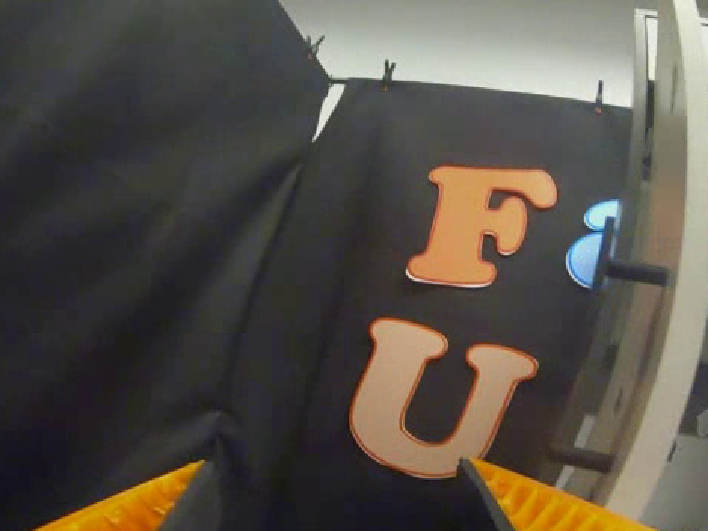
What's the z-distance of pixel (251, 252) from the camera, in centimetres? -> 92.8 cm
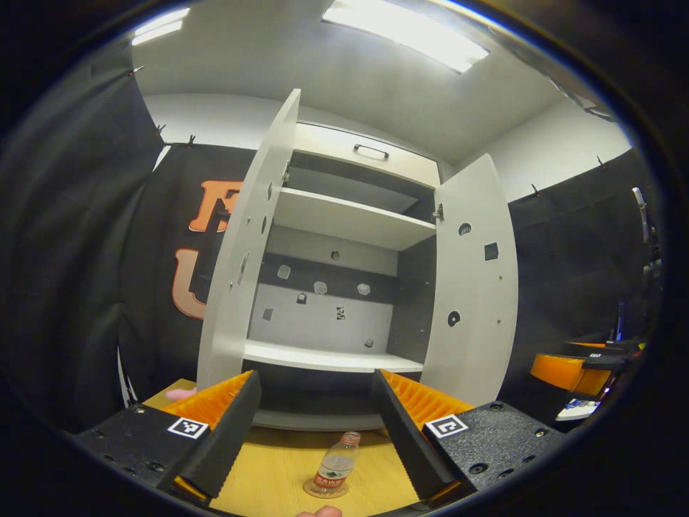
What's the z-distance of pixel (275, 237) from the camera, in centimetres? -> 76.6 cm
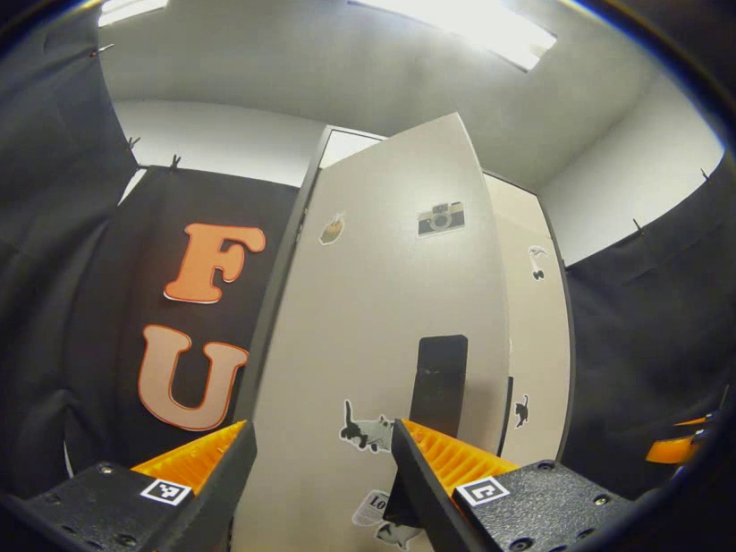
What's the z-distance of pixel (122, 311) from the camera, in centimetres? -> 59.0 cm
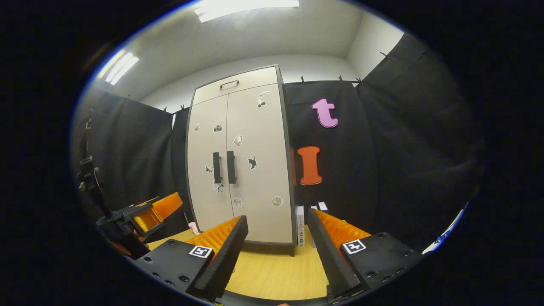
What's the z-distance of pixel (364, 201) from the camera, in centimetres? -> 85.1 cm
